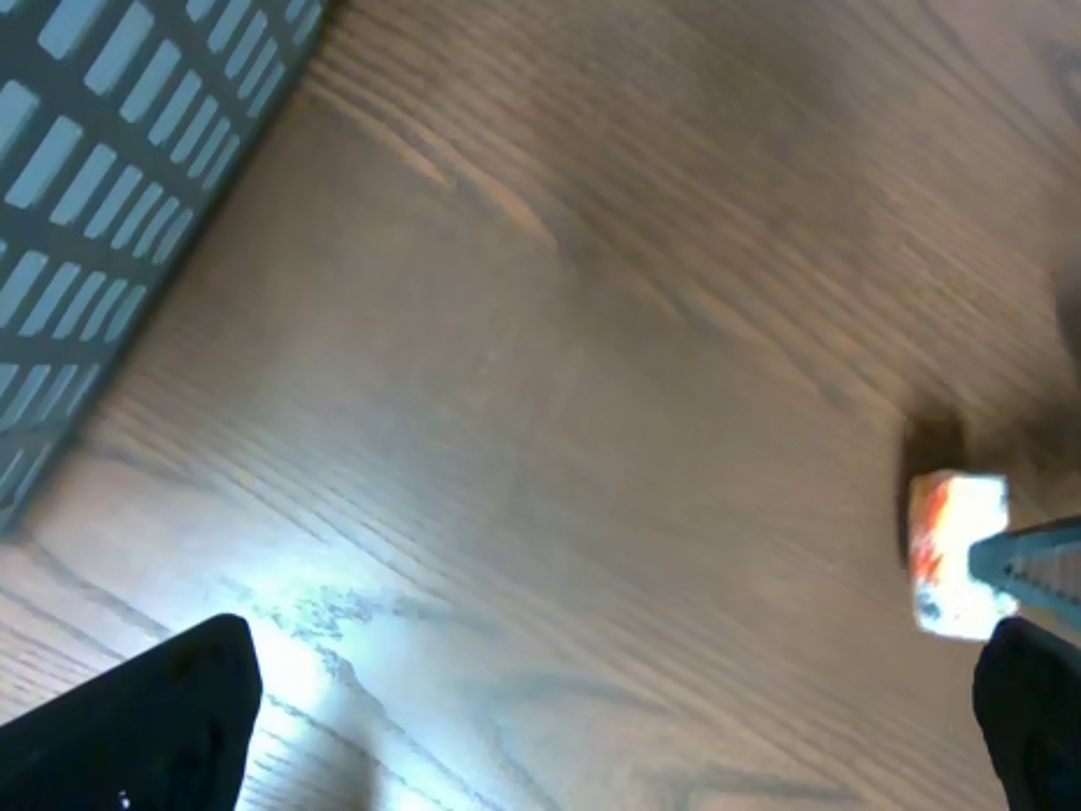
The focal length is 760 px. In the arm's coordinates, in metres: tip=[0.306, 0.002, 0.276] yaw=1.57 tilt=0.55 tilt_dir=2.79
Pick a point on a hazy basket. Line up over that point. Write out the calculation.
Hazy basket: pixel (26, 252)
Where the gripper would land: (492, 490)
Gap right in the image ≈ -0.143 m
Gap up in the image ≈ 0.079 m
Image right, in the arm's axes = (cos(yaw), sin(yaw)) = (cos(1.57), sin(1.57)) = (0.001, 1.000)
Image up, in the arm's axes = (-sin(yaw), cos(yaw)) = (-1.000, 0.001)
Move = gap right × image right + gap up × image up = -0.143 × (0.001, 1.000) + 0.079 × (-1.000, 0.001) = (-0.079, -0.143) m
New position = tip + move = (0.306, 0.002) + (-0.079, -0.143) = (0.227, -0.141) m
Distance to move = √((-0.079)² + (-0.143)²) = 0.163 m
Lined up before the move (within 0.02 m)? 0.163 ≥ 0.02, so no
